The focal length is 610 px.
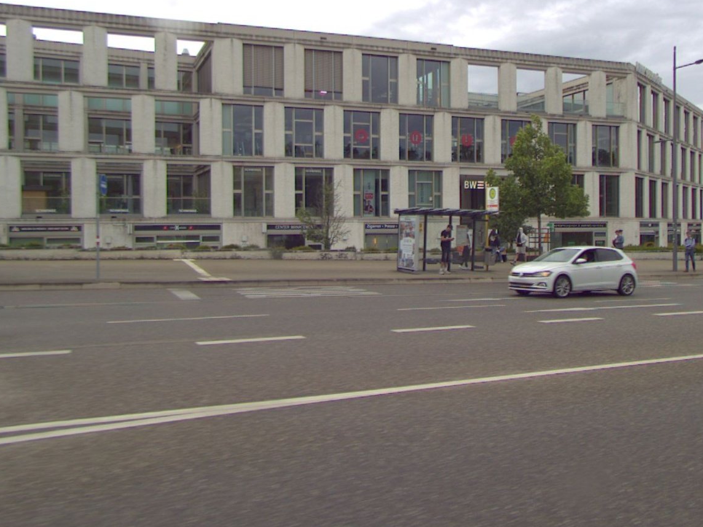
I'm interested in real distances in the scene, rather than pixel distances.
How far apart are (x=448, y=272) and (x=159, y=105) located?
107ft

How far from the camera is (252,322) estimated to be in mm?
10258

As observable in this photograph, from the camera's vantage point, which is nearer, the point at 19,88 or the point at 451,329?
the point at 451,329

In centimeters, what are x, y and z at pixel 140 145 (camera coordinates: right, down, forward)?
(-1342, -722, 3818)

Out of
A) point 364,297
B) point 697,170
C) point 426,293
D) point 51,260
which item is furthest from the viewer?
point 697,170

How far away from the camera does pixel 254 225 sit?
40654 millimetres

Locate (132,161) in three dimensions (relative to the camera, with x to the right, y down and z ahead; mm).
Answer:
(-16683, -7449, 45846)

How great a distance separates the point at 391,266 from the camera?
24.8 metres

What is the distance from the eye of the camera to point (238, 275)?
1917 centimetres

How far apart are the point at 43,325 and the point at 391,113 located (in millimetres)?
36304

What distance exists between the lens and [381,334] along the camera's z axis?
346 inches

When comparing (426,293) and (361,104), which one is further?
(361,104)

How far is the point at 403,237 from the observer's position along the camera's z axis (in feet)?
77.3

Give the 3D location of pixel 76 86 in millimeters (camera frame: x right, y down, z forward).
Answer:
(-16991, -10482, 36891)

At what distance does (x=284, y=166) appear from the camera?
41.1 m

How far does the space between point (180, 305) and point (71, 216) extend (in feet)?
91.4

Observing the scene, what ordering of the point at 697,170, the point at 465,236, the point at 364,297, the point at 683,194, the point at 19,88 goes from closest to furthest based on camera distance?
1. the point at 364,297
2. the point at 465,236
3. the point at 19,88
4. the point at 683,194
5. the point at 697,170

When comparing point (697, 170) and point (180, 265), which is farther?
point (697, 170)

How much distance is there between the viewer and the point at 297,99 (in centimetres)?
4109

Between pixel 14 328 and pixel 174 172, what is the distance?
40.2 m

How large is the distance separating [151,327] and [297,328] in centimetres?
233

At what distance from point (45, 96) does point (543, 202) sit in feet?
119

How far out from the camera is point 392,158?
43493mm
